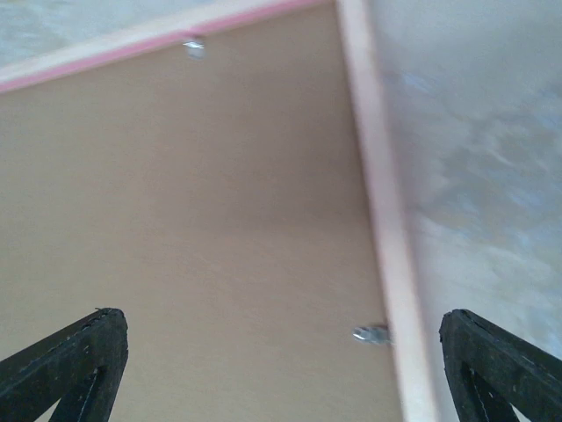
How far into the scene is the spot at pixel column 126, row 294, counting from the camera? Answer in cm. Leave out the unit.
22.7
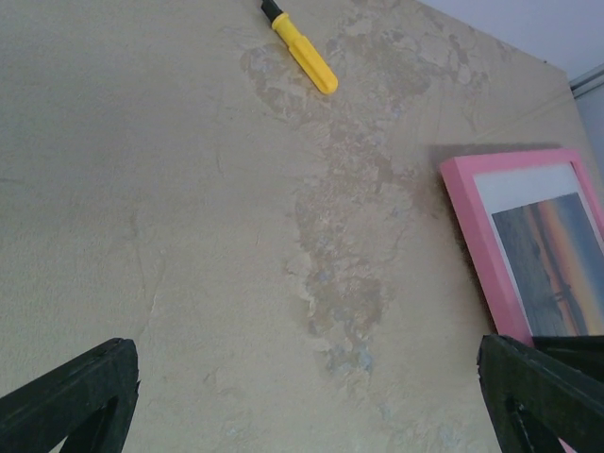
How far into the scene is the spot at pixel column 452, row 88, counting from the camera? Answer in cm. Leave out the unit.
47.2
